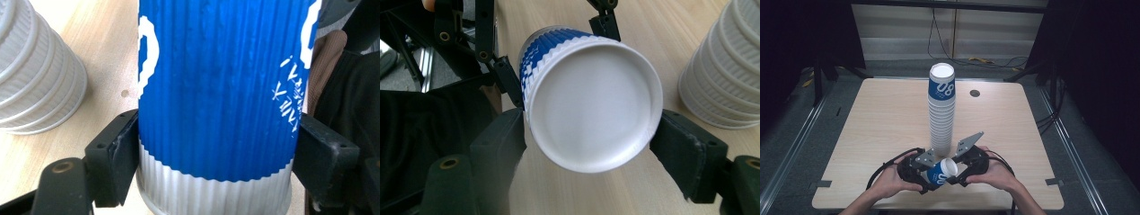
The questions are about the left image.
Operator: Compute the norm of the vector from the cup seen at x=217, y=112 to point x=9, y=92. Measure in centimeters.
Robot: 11.5 centimeters.
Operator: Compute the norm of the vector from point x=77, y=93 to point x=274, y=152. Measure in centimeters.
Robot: 14.7 centimeters.
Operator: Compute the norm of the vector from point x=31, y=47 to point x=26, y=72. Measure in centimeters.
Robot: 1.4 centimeters.
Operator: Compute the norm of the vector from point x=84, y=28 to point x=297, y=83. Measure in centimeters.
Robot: 19.3 centimeters.
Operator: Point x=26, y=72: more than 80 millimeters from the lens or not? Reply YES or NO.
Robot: YES.
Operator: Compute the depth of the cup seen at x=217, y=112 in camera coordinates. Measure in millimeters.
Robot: 54 millimeters.
